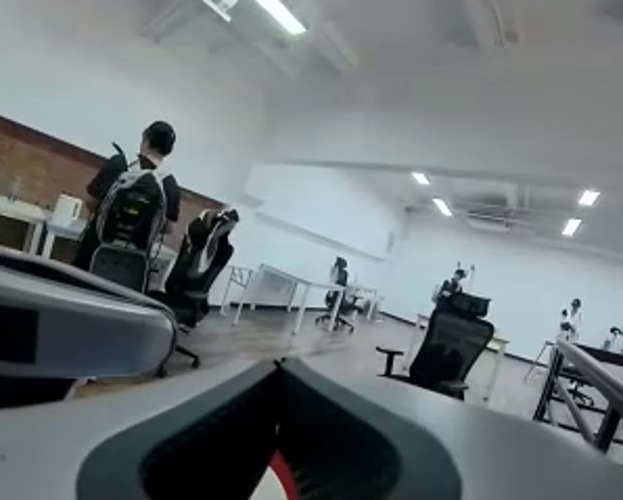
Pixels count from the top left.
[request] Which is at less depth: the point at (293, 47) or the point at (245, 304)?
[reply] point at (293, 47)
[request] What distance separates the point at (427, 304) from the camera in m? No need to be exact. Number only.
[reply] 5.3
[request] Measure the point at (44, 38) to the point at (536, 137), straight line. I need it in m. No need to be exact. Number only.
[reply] 4.1
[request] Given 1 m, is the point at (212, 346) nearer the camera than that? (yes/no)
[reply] no
